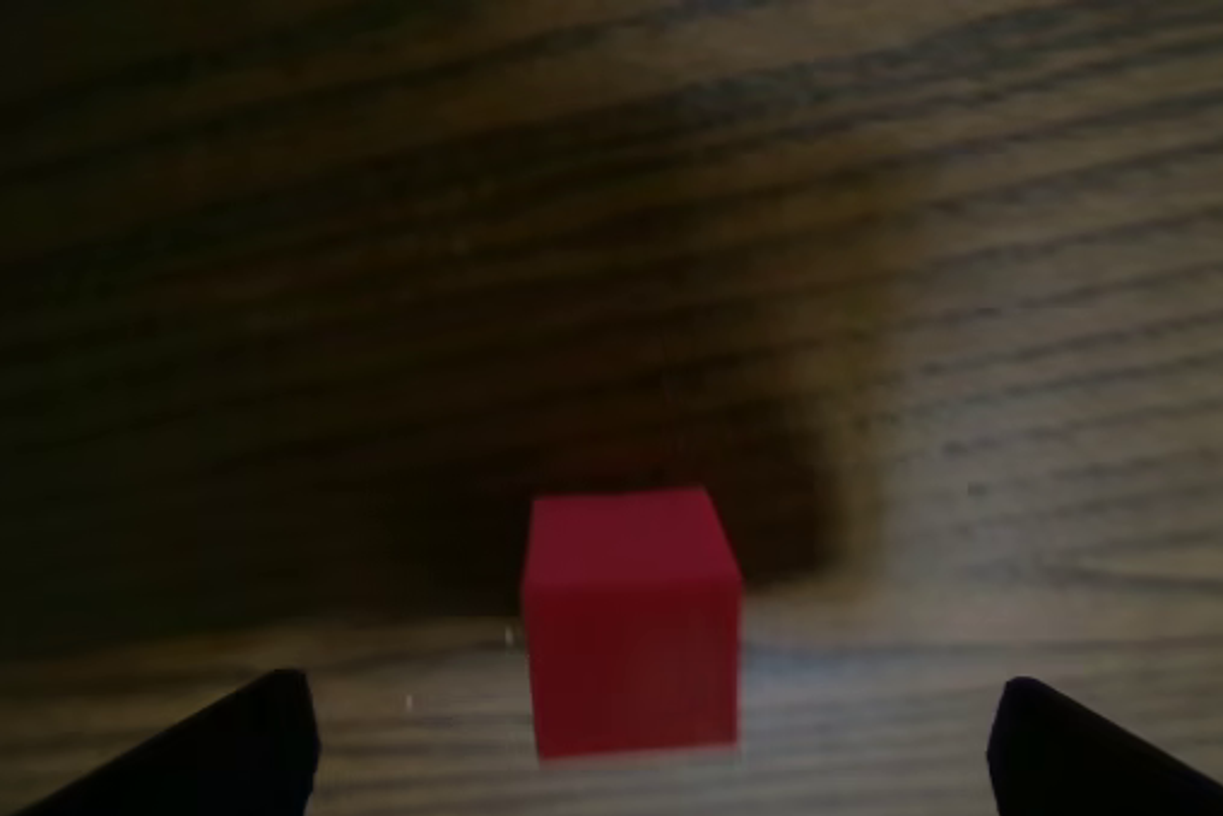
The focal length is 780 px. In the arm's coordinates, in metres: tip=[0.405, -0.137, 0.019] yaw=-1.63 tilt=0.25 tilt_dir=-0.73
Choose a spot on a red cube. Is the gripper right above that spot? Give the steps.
Red cube: at (629, 588)
Spot straight below the gripper: (644, 721)
Gap right in the image ~ -0.001 m
Gap up in the image ~ 0.019 m
Image right, in the arm's axes = (cos(yaw), sin(yaw)) = (cos(-1.63), sin(-1.63)) = (-0.059, -0.998)
Image up, in the arm's axes = (-sin(yaw), cos(yaw)) = (0.998, -0.059)
Move = gap right * image right + gap up * image up = -0.001 * (-0.059, -0.998) + 0.019 * (0.998, -0.059) = (0.019, 0.000) m
Goal = tip + move = (0.405, -0.137) + (0.019, 0.000) = (0.424, -0.137) m
Distance to move = sqrt(0.019**2 + 0.000**2) = 0.019 m
Lined up (within 0.02 m)? 0.019 < 0.02, so yes
